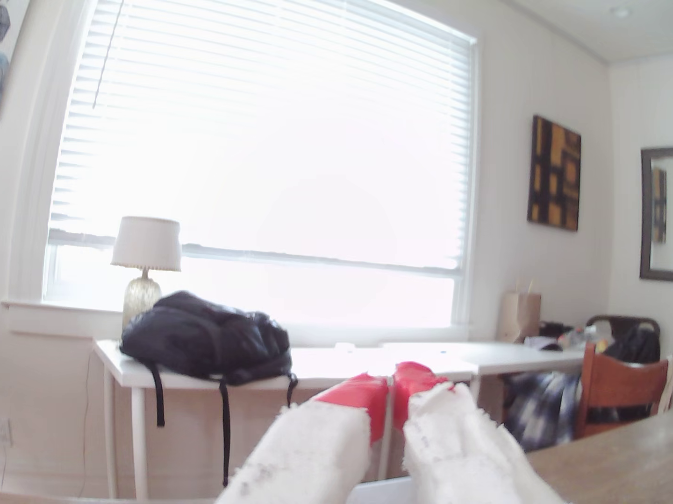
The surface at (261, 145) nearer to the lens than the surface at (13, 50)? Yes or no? No.
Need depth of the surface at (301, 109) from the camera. Around 1.80 meters.
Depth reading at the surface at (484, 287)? Around 2.23 meters.
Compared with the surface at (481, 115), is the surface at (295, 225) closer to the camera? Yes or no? Yes.
